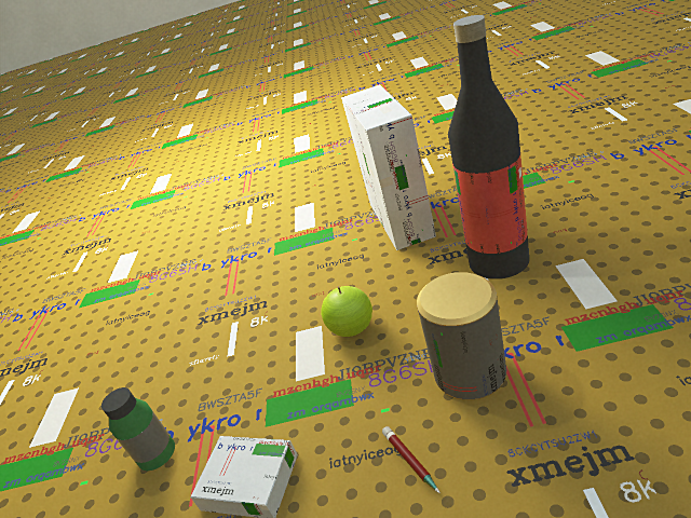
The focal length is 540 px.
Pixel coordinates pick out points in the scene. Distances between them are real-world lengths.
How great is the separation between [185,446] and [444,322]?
12.52 inches

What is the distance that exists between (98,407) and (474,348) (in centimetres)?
47.3

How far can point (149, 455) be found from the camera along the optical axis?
0.563 meters

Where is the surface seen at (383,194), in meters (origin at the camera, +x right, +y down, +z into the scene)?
(0.051, -0.086, 0.731)

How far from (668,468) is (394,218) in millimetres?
432

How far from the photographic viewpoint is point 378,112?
0.715m

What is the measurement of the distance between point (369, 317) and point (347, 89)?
950 millimetres

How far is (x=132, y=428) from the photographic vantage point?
541 millimetres

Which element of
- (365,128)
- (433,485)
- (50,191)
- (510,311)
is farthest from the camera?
(50,191)

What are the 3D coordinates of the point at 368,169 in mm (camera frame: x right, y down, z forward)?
(33, -128, 781)

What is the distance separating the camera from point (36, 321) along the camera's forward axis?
0.887 m

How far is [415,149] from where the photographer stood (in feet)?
2.315

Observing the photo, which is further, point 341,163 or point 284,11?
point 284,11

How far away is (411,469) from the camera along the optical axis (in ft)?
1.631

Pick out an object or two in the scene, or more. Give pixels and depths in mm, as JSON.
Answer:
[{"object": "box", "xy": [245, 477], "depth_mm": 507}, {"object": "can", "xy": [463, 335], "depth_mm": 486}, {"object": "bottle", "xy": [487, 162], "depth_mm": 585}]

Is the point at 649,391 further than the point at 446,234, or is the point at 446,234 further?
the point at 446,234

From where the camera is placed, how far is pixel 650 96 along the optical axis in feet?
3.155

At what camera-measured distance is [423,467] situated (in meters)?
0.487
